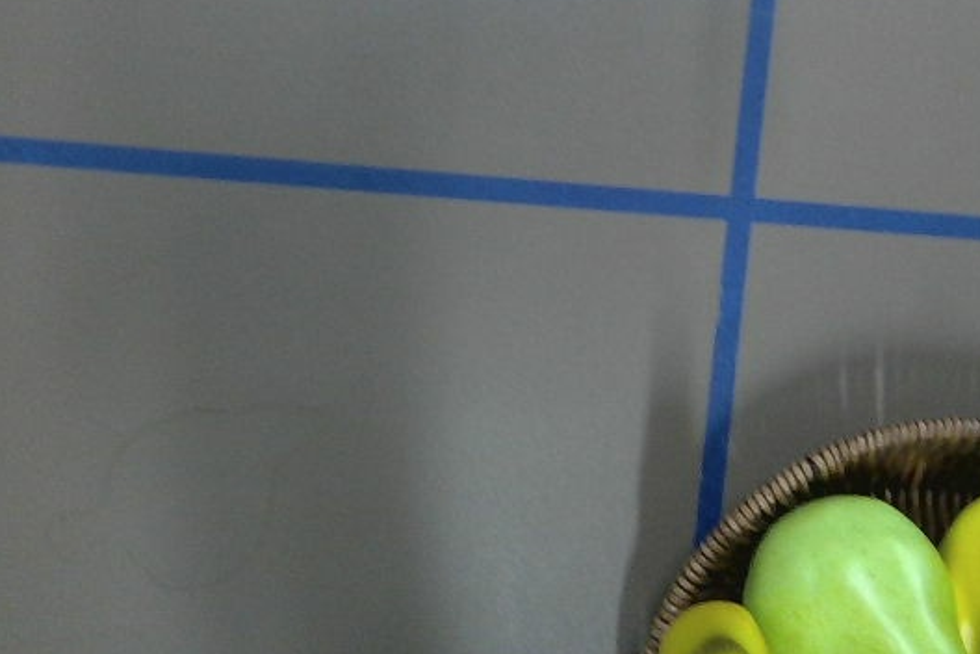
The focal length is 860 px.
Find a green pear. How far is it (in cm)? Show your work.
Pixel: (849, 591)
Opposite edges: (747, 583), (951, 583)
Apparent span = 951 - 747 = 204 px
Physical span: about 6.8 cm
Depth = focal length * physical span / apparent span = 860 * 6.8 / 204 = 28.7 cm
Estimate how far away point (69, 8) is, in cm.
31.9
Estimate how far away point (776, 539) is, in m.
0.30
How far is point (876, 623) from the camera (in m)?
0.27
